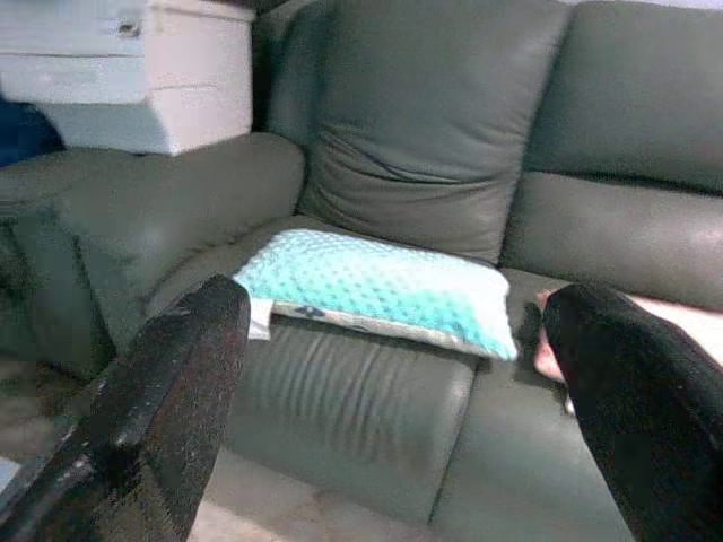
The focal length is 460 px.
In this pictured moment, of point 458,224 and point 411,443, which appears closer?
point 411,443

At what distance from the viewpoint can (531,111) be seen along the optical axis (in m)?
1.02

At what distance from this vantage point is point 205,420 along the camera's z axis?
0.243 feet

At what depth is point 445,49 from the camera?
3.209 ft

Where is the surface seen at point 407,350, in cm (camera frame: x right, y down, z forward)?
(6.7, 13.2, 71.8)

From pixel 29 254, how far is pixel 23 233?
0.06 meters

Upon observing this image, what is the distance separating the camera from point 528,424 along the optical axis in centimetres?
64.1

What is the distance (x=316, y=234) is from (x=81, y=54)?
558mm

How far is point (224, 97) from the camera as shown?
1.08 metres

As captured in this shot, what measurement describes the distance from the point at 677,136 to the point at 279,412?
92.3 cm

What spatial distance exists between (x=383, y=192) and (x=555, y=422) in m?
0.62

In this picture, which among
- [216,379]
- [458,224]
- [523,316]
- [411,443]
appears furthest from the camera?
[458,224]

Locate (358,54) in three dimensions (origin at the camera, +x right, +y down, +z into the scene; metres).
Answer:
(-0.013, -0.484, 1.050)

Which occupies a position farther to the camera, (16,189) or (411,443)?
(16,189)

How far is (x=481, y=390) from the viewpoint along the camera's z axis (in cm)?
67.1

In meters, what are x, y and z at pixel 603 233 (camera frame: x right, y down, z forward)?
(0.507, -0.070, 0.972)

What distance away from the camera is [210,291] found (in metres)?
0.09

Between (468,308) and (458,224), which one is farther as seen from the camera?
(458,224)

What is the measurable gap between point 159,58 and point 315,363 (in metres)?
0.64

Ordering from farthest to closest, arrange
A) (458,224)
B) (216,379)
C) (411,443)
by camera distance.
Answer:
1. (458,224)
2. (411,443)
3. (216,379)

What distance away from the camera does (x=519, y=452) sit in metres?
0.63

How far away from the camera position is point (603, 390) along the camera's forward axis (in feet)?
0.26

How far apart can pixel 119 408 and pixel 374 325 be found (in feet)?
2.14
